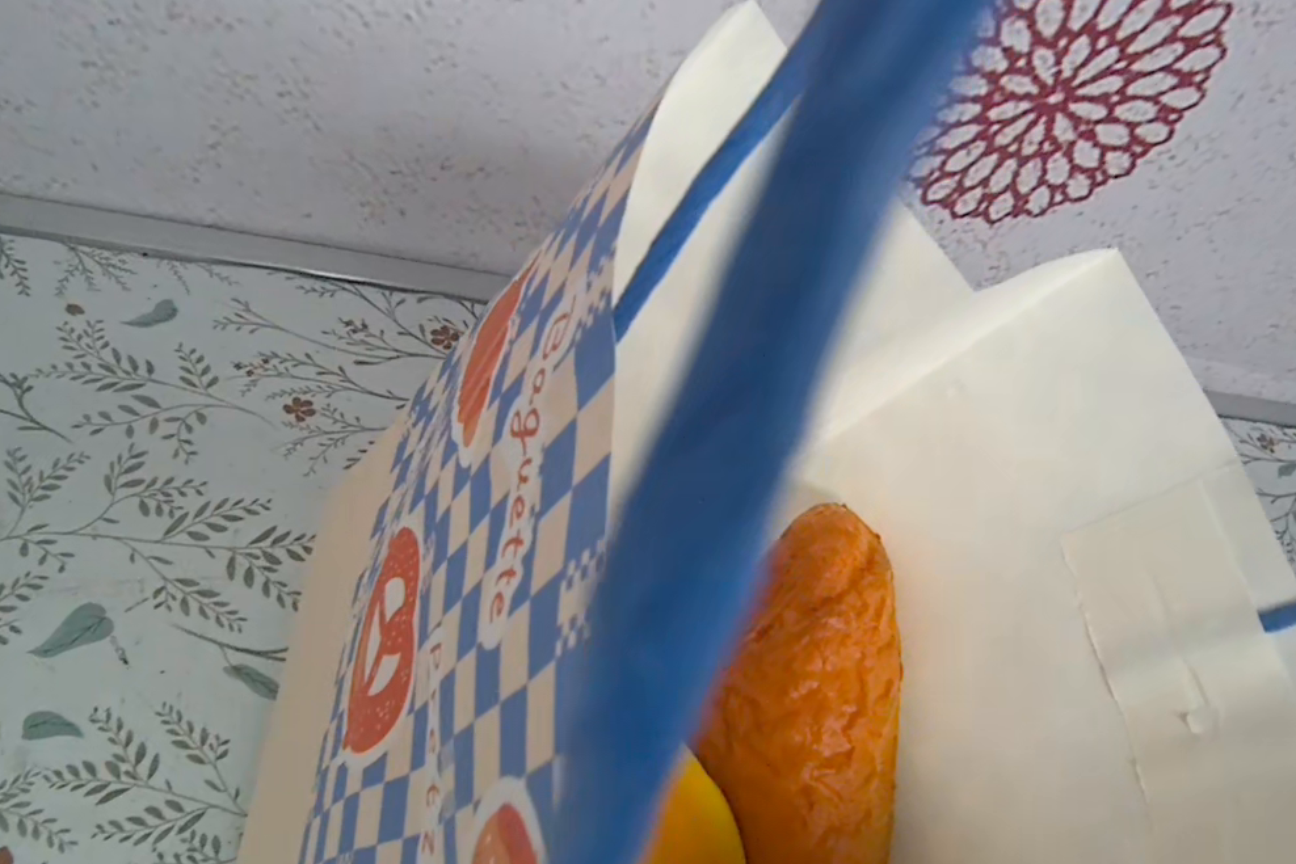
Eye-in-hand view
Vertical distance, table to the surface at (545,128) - 8 cm
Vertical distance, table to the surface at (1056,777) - 19 cm
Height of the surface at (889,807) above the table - 15 cm
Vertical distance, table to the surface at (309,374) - 0 cm
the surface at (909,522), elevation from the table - 19 cm
